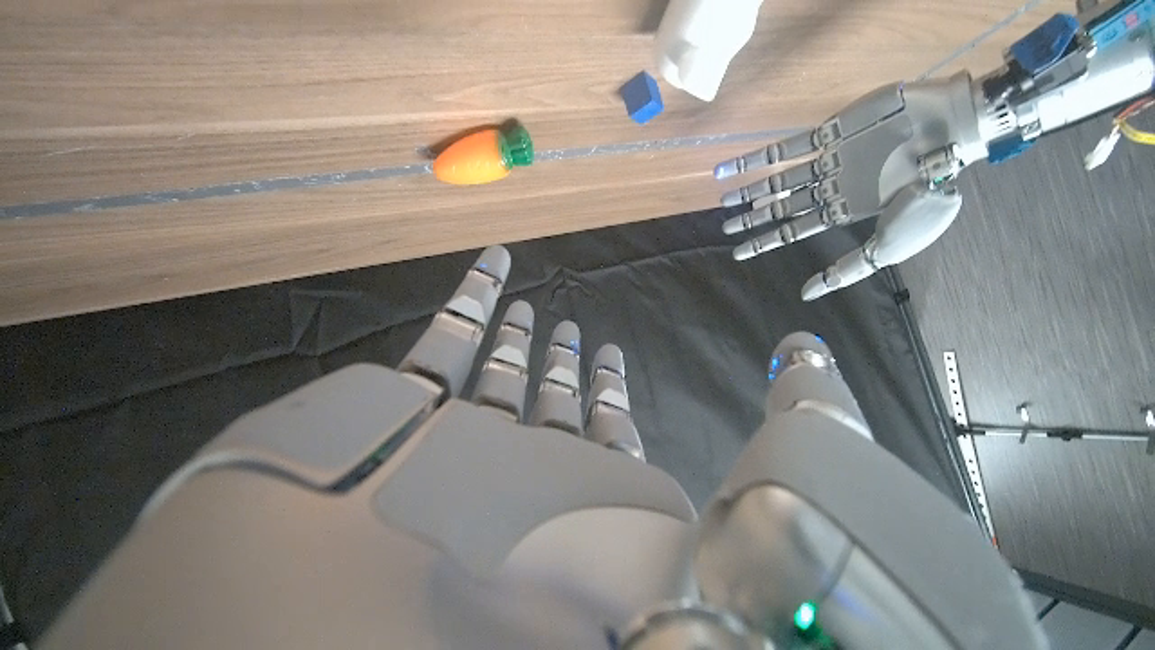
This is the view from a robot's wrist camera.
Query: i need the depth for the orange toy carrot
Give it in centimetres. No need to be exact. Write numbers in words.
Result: thirty-five centimetres
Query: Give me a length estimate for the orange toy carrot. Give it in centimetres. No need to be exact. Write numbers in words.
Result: nine centimetres
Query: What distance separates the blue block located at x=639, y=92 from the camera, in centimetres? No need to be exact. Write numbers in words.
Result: thirty-six centimetres
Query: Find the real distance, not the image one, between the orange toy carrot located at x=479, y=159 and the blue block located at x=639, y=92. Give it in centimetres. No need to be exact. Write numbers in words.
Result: sixteen centimetres
